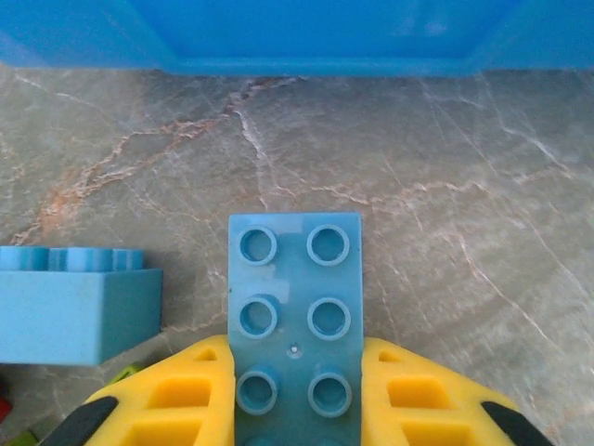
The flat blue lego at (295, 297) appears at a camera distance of 8 cm.
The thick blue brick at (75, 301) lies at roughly 8 cm from the camera.
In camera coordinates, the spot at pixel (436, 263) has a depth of 10 cm.
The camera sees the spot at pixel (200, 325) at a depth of 10 cm.
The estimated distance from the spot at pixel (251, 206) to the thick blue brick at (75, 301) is 5 cm.
